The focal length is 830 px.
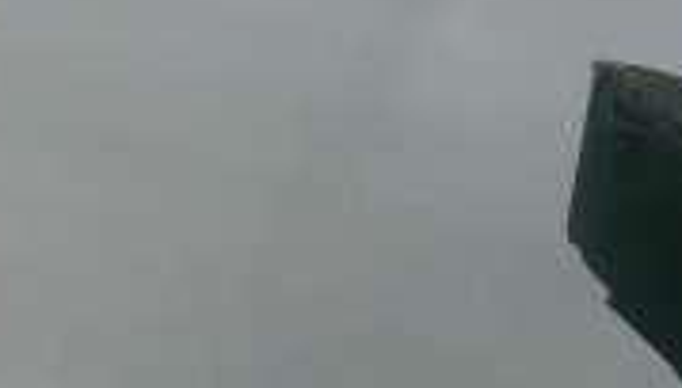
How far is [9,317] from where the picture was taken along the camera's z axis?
16.9 centimetres

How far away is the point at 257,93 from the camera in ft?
0.673

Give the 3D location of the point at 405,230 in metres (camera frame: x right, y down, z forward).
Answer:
(0.013, 0.008, 0.187)

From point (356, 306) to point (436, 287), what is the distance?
0.68 inches

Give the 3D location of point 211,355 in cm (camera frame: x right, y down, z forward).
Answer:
(-2.7, 3.3, 16.8)

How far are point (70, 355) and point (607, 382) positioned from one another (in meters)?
0.105

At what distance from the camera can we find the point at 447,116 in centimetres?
20.5

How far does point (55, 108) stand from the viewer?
0.198 metres

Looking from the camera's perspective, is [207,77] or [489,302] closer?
[489,302]

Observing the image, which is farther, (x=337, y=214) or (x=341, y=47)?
(x=341, y=47)

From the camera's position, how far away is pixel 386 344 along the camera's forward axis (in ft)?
0.567

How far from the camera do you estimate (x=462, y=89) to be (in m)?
0.210

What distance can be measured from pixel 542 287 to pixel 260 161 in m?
0.066

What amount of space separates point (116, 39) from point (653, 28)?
13.9 cm

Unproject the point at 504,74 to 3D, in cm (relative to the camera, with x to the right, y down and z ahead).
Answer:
(4.0, -3.0, 21.4)

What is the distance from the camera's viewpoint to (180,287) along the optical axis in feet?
0.576

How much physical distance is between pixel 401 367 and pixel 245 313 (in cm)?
3.3

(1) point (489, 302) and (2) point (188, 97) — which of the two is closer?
(1) point (489, 302)

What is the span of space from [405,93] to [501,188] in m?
0.033

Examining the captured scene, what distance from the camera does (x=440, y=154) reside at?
0.199m

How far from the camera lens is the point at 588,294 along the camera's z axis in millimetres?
182
